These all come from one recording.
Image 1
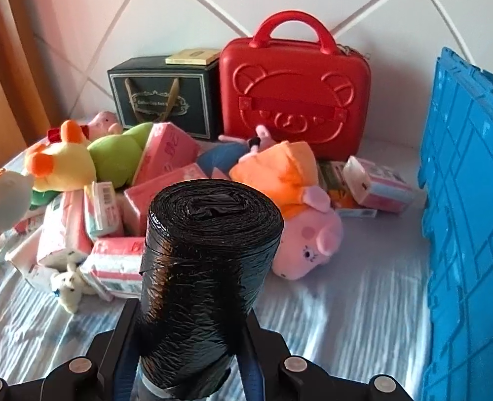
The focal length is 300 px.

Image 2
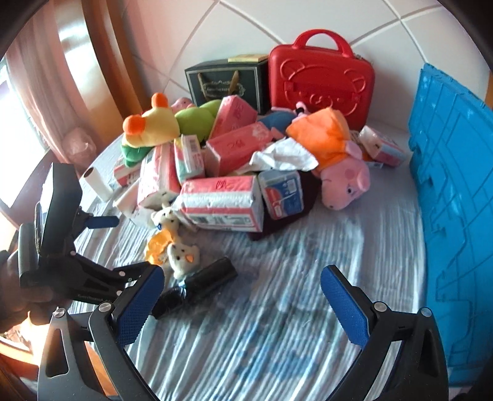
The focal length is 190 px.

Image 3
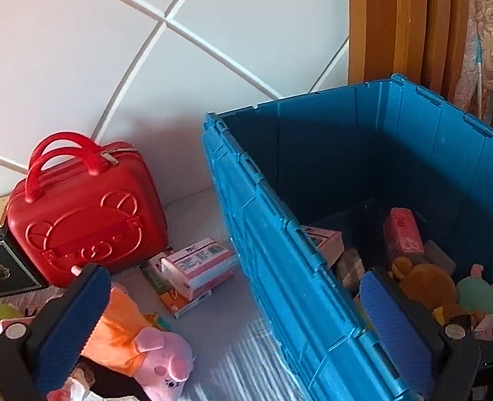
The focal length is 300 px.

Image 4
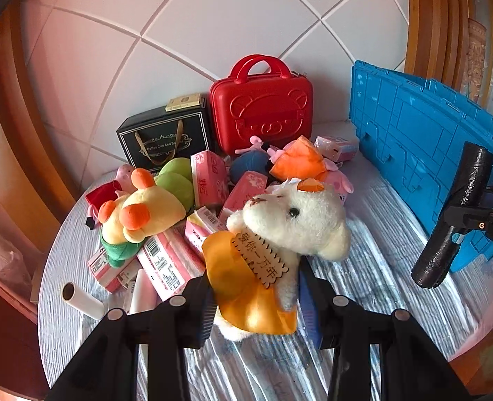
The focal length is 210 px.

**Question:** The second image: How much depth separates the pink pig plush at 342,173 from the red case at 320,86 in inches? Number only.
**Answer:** 3.7

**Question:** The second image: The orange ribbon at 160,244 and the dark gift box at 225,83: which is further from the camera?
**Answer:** dark gift box

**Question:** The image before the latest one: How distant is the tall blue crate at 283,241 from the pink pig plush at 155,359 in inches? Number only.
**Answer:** 11.0

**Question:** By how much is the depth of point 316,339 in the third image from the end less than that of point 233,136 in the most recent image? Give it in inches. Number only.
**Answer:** 14.2

